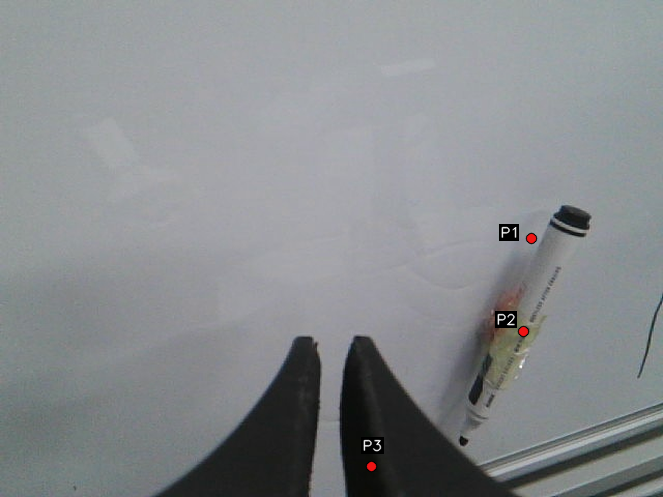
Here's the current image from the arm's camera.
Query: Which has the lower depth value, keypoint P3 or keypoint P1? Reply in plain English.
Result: It's keypoint P3.
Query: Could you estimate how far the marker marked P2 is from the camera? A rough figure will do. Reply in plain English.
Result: Approximately 25 centimeters.
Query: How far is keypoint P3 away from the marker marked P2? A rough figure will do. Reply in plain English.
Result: Roughly 20 centimeters.
